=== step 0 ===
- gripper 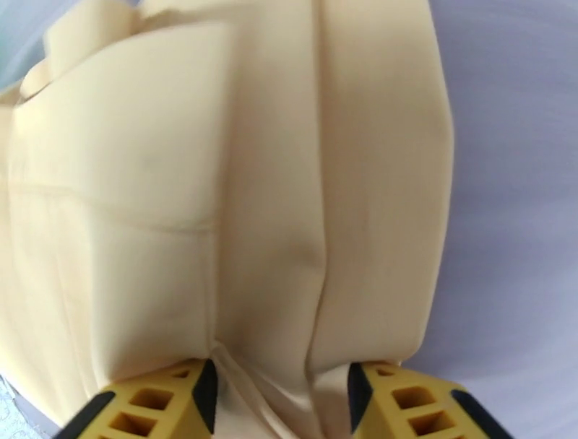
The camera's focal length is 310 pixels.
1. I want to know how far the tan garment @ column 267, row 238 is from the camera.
The tan garment @ column 267, row 238 has a depth from the camera of 8.2 centimetres.
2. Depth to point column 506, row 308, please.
Relative to the camera, point column 506, row 308 sits at a depth of 7.7 centimetres.
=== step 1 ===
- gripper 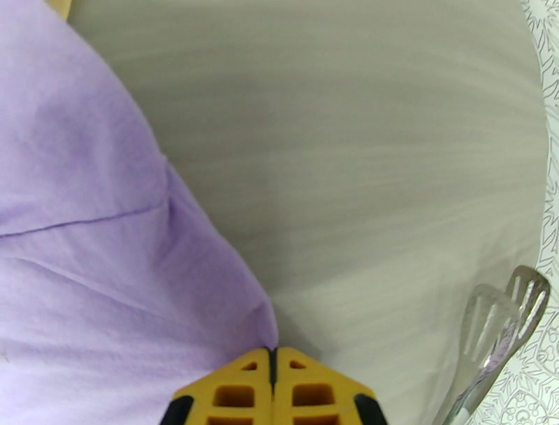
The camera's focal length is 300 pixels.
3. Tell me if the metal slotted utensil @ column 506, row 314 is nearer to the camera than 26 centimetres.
yes
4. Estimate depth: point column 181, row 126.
The photo places point column 181, row 126 at a depth of 8.7 centimetres.
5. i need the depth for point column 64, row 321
Point column 64, row 321 has a depth from the camera of 8.2 centimetres.
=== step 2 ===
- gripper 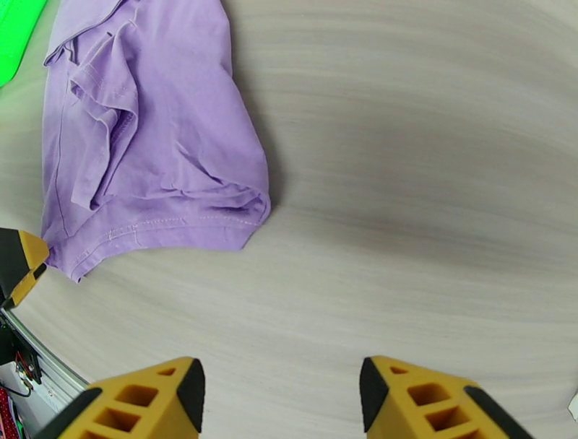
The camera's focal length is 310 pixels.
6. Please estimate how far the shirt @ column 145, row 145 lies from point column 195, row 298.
Measured point to point, the shirt @ column 145, row 145 and point column 195, row 298 are 12.0 centimetres apart.
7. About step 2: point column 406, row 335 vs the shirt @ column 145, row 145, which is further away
Between point column 406, row 335 and the shirt @ column 145, row 145, the one lying at greater depth is the shirt @ column 145, row 145.
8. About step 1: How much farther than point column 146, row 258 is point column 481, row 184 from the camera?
Seen from the camera, point column 481, row 184 lies further off than point column 146, row 258 by about 4.1 centimetres.
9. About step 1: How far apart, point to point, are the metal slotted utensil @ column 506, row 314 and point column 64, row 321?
Between the metal slotted utensil @ column 506, row 314 and point column 64, row 321, the distance is 20.9 centimetres.
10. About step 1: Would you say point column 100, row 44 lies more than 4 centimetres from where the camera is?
yes
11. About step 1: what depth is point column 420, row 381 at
Seen from the camera, point column 420, row 381 lies at a depth of 15.5 centimetres.
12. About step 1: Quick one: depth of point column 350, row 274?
In camera coordinates, point column 350, row 274 has a depth of 11.6 centimetres.
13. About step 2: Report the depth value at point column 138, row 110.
Point column 138, row 110 is at a depth of 20.7 centimetres.
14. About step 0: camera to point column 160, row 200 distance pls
From where the picture was taken, point column 160, row 200 is about 8.0 centimetres away.
